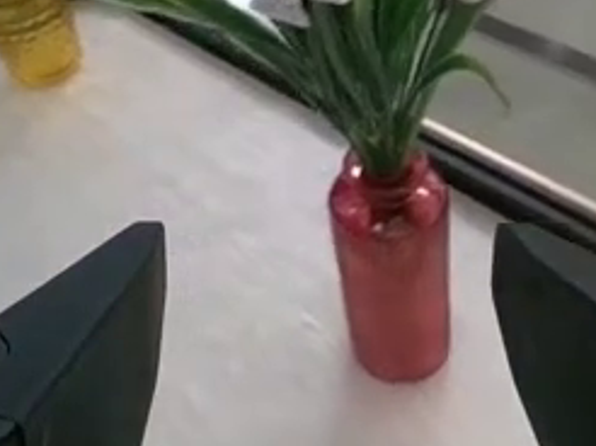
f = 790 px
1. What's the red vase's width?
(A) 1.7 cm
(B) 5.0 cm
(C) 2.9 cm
B
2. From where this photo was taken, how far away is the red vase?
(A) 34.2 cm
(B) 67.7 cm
A
